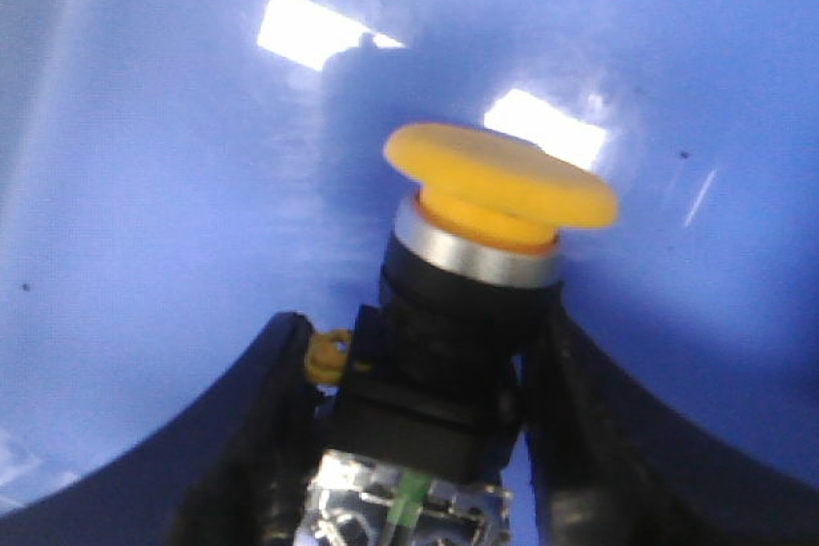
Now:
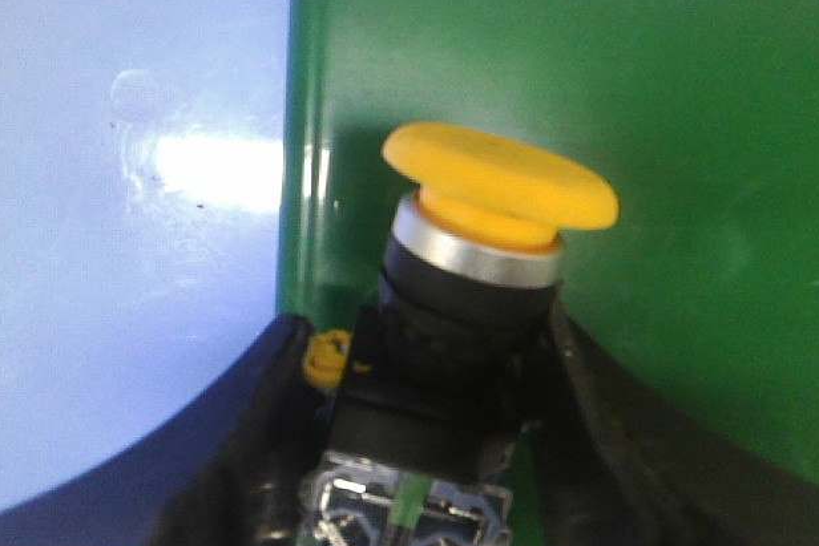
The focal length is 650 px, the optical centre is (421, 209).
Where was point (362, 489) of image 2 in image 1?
moved
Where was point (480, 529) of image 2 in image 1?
moved
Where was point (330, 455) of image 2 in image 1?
moved
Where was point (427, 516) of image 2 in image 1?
moved
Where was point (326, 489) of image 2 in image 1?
moved
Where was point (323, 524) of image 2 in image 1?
moved
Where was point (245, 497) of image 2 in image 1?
on the gripper
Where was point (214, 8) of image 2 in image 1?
out of view
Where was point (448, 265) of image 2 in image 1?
moved
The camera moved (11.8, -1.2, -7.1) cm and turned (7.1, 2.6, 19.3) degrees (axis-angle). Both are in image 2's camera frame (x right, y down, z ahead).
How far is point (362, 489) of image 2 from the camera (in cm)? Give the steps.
Same point in image 1: it moved, so can't triangulate
Estimated depth ≈ 10.8 cm
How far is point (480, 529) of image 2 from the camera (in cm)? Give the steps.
Same point in image 1: it moved, so can't triangulate
Estimated depth ≈ 11.1 cm
